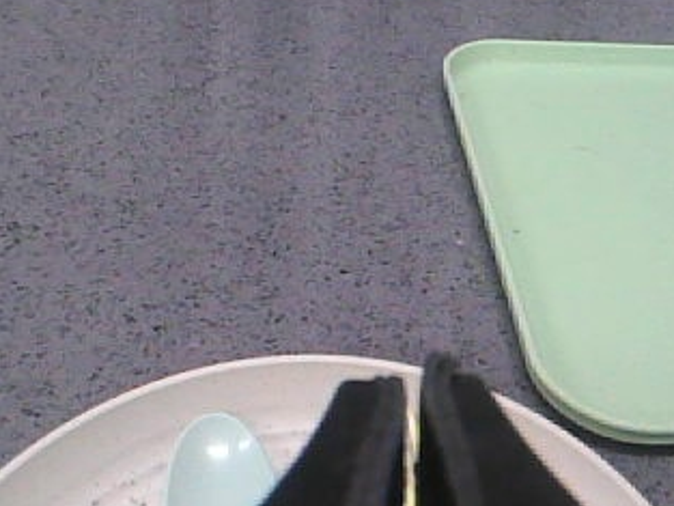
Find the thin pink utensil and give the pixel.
no thin pink utensil visible

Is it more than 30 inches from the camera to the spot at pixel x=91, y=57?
no

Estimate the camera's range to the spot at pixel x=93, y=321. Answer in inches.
14.6

